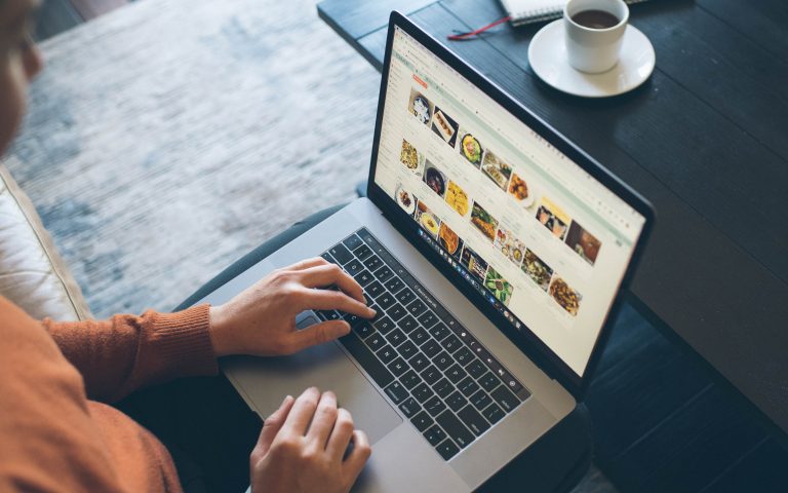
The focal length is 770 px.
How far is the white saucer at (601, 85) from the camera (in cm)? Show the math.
Edge pixels: (527, 54), (655, 62)
Real size: about 19.4 cm
Size in pixels = sqrt((655 - 527)^2 + (62 - 54)^2) = 128 px
Distance = focal length * real size / size in pixels = 770 * 19.4 / 128 = 116.7 cm
